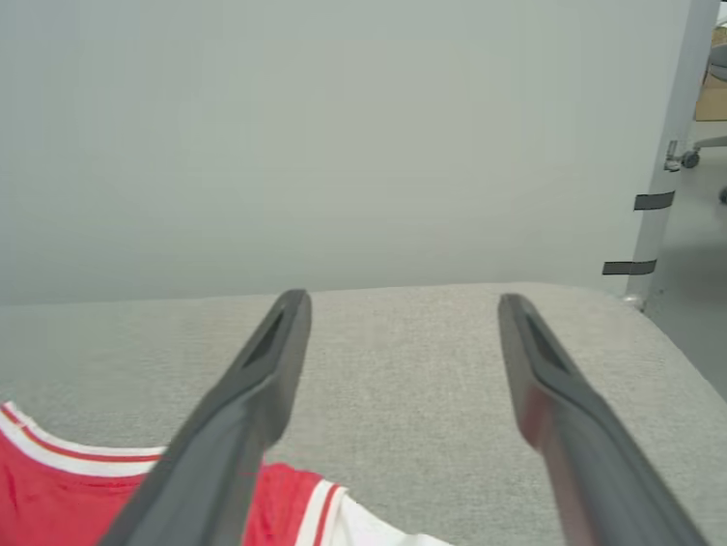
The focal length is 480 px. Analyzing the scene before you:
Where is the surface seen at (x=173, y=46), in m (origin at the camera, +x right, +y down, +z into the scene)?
(-0.213, -0.253, 0.530)

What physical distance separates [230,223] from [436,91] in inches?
12.53

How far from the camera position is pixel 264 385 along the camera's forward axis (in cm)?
8.4

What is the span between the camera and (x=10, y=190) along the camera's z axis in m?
0.660

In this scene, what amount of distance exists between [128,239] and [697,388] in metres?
0.680

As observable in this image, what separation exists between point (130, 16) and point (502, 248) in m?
0.515

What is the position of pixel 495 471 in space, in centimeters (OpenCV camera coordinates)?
(7.7, 11.5, 27.4)

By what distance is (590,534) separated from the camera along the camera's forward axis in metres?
0.062

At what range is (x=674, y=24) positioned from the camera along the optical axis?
460mm

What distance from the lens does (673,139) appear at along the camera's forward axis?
52.3cm

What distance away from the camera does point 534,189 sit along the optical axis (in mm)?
570

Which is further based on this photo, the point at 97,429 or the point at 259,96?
the point at 259,96

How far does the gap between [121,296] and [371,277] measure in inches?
15.14

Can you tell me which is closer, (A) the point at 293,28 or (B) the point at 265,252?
(A) the point at 293,28

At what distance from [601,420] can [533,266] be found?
58.7 centimetres

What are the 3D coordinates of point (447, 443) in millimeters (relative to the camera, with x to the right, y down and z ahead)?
(52, 105, 292)

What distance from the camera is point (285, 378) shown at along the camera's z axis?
9.0cm

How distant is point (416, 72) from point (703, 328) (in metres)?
0.928

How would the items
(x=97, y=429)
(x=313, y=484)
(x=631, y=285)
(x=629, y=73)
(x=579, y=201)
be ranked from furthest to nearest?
(x=631, y=285) > (x=579, y=201) > (x=629, y=73) > (x=97, y=429) > (x=313, y=484)

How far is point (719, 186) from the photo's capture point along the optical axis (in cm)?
165.0

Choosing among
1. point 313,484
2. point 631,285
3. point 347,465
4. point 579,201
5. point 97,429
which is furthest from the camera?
point 631,285

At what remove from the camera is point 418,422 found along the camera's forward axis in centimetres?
30.9

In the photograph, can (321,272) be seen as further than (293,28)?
Yes
